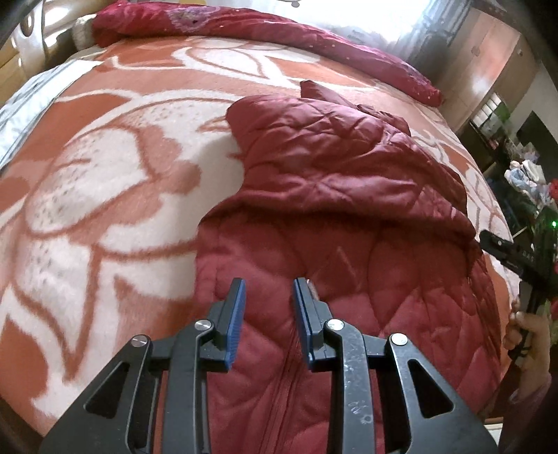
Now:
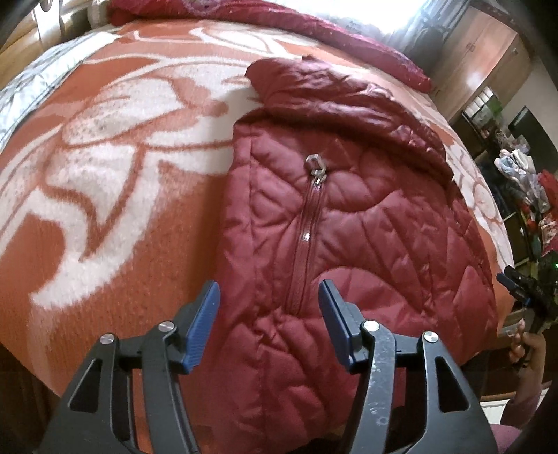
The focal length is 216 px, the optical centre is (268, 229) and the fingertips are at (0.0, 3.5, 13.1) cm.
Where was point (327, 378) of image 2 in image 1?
out of view
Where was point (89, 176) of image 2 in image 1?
[49, 290]
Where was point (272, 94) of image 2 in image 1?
[253, 166]
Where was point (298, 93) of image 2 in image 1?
[288, 164]
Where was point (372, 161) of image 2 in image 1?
[385, 257]
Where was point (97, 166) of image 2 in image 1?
[56, 277]
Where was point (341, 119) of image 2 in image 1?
[349, 206]
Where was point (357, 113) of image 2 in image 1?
[372, 189]
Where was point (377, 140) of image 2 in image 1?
[394, 220]
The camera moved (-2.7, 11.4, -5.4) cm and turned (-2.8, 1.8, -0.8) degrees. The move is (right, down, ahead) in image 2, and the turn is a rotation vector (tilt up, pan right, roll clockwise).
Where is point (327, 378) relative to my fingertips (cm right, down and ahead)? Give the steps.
Same point in image 1: out of view, so can't triangulate
Depth by eye ≈ 11.9 cm
Right of the camera ≈ 4.1 cm
Down from the camera ≈ 10.4 cm
Offset = (right, down, depth) − fingertips = (4.1, 10.4, 11.9) − (0.0, 3.5, 13.1) = (4.1, 6.9, -1.2) cm
Is that point where the fingertips would close? no
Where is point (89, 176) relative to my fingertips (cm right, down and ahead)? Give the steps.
Same point in image 1: (49, 290)
Lens distortion: too large to triangulate
Depth by eye ≈ 18.0 cm
Right of the camera ≈ -20.8 cm
Down from the camera ≈ -6.1 cm
Offset = (right, down, depth) − fingertips = (-20.8, -6.1, 18.0) − (0.0, 3.5, 13.1) = (-20.8, -9.6, 4.9) cm
Is that point where the fingertips would close? no
